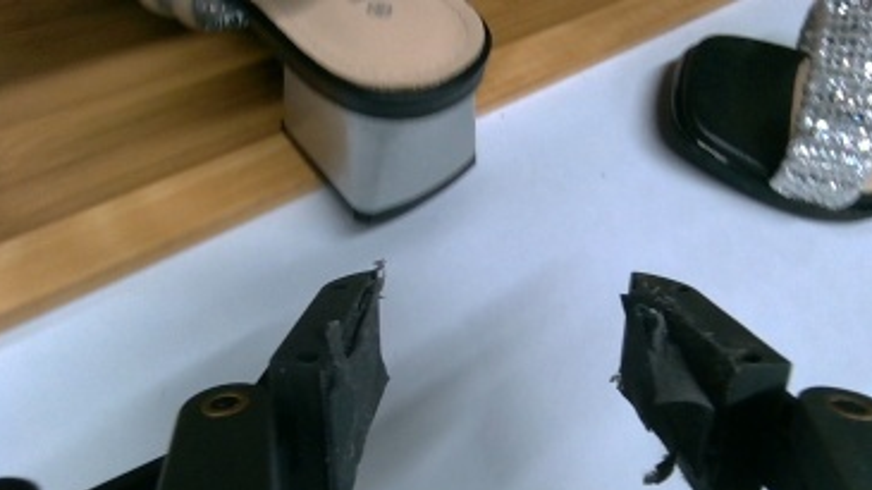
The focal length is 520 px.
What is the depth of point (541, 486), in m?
0.150
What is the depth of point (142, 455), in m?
0.137
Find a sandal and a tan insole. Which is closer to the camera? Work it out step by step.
Sandal: at (803, 123), depth ~ 19.1 cm
Tan insole: at (395, 44), depth ~ 12.9 cm
Depths: 12.9 < 19.1
Closer: tan insole
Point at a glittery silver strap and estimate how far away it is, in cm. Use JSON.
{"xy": [854, 41], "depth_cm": 19.5}
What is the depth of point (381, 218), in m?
0.169
